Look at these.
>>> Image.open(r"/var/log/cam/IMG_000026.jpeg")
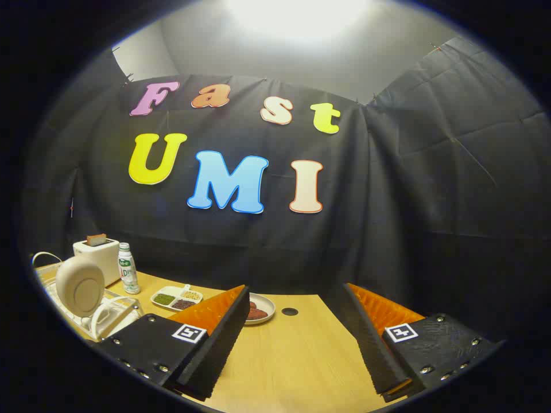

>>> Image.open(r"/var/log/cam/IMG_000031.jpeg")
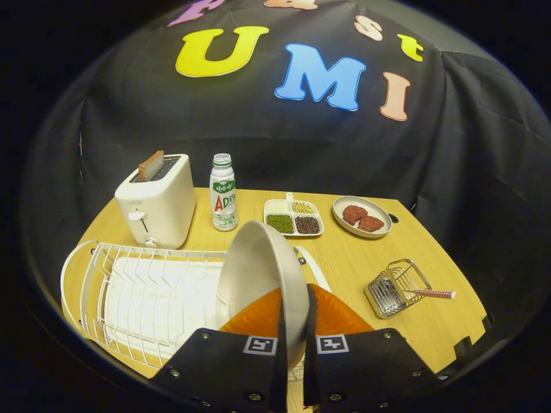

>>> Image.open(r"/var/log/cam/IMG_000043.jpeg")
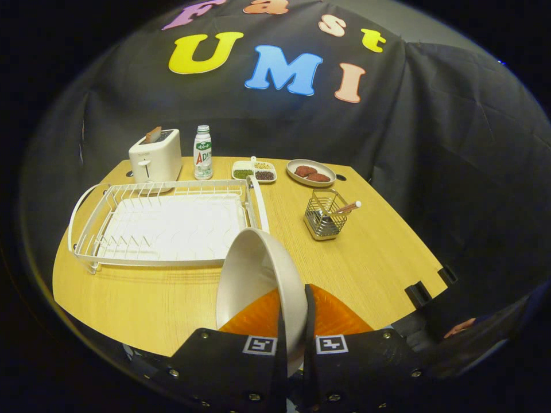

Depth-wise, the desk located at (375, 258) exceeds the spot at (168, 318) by 16.6 centimetres.
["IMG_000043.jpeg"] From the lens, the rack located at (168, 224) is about 39.3 centimetres away.
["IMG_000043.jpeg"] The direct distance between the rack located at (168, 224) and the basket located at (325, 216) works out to 36.6 centimetres.
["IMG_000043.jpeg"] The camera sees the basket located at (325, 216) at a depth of 40.8 centimetres.
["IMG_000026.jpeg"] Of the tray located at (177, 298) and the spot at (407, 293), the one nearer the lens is the tray located at (177, 298).
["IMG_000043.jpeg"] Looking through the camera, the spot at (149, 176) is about 43.5 centimetres away.
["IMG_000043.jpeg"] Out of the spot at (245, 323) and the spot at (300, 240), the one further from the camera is the spot at (300, 240).
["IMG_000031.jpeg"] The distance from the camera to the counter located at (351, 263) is 38.8 centimetres.
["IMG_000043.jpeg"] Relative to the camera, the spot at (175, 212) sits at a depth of 42.7 centimetres.
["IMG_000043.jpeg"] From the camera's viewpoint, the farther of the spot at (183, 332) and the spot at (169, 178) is the spot at (169, 178).
